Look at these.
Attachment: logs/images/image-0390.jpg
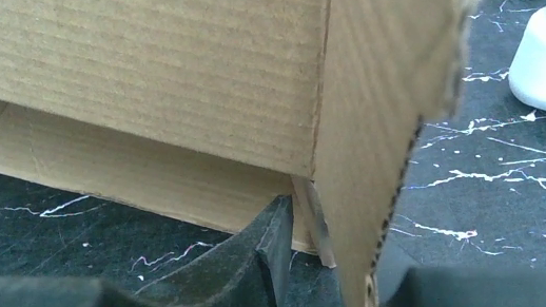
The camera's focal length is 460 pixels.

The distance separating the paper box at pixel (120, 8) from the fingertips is 3.1 inches.
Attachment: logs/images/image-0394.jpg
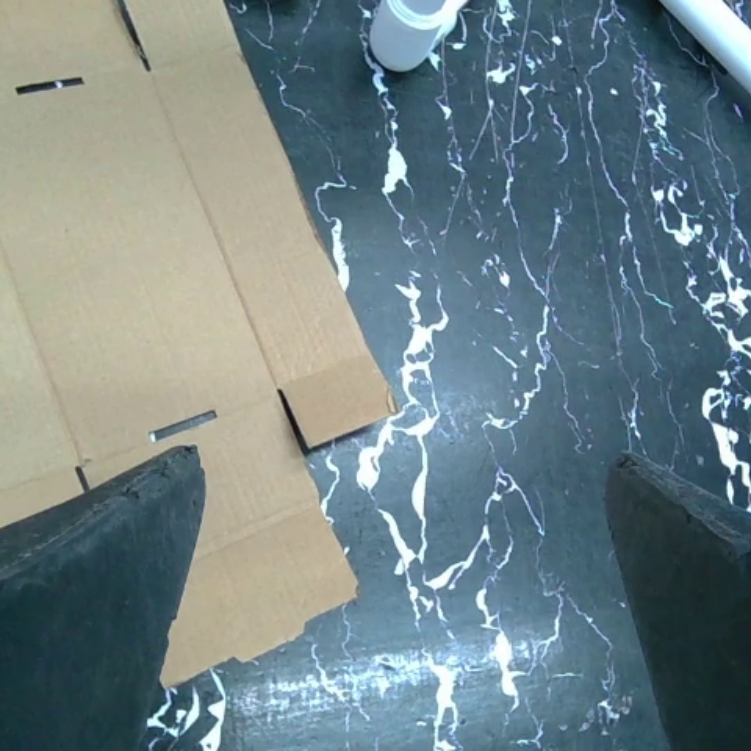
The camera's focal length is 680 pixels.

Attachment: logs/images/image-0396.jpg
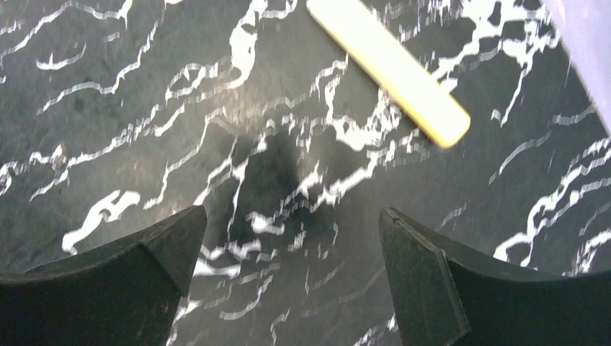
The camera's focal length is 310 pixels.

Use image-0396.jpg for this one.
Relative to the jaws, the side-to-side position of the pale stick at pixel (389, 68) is 2.2 inches to the right.
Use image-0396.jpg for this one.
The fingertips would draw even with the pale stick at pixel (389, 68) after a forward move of 3.1 inches.
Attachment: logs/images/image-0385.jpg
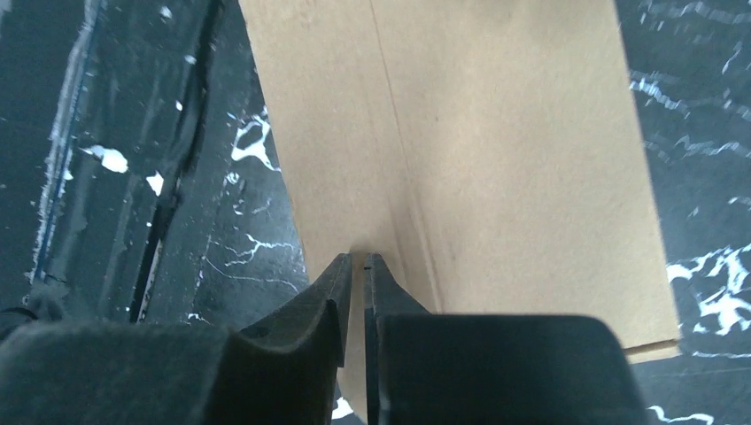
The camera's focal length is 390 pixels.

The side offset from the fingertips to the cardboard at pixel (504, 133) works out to 2.3 inches to the right.
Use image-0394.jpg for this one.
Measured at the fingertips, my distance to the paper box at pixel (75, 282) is 8.8 inches.
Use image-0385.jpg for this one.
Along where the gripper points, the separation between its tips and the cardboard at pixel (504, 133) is 1.4 inches.
